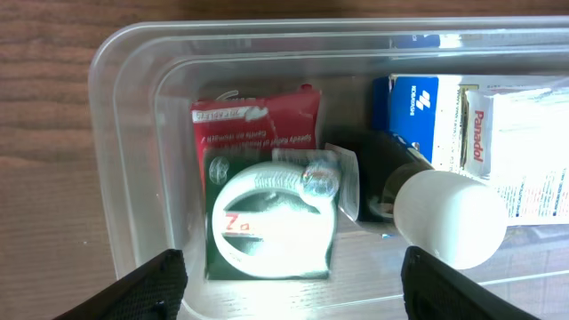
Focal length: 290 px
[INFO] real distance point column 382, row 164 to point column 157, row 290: 9.4 centimeters.
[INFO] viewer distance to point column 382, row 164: 12.3 centimeters.
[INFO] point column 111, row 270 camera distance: 19.3 centimeters.
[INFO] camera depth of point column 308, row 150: 14.4 centimeters.
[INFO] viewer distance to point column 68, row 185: 17.9 centimeters.
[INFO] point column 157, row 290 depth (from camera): 7.8 centimeters.
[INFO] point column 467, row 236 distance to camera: 8.9 centimeters.
